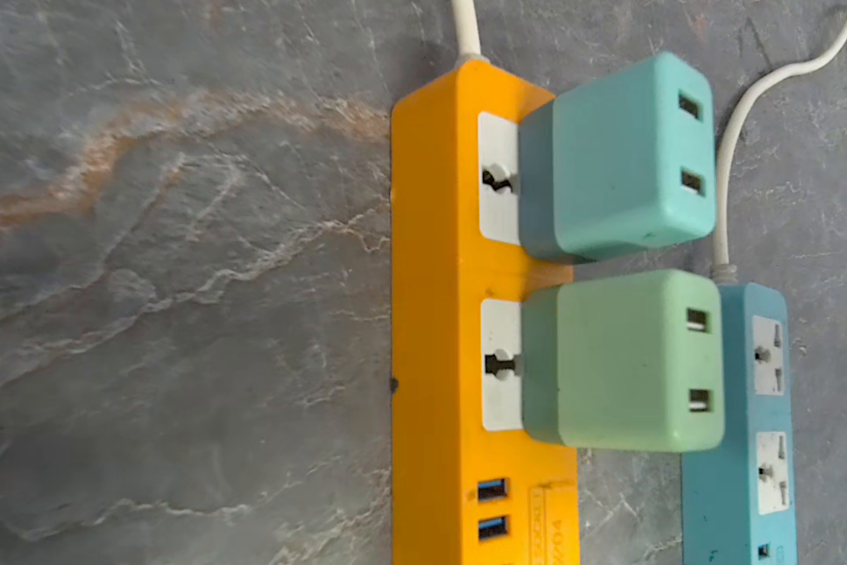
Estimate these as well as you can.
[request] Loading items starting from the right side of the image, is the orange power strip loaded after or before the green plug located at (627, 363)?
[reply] after
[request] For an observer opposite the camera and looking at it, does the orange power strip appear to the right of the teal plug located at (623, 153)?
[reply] yes
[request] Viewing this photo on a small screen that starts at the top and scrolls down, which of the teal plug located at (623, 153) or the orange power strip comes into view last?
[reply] the orange power strip
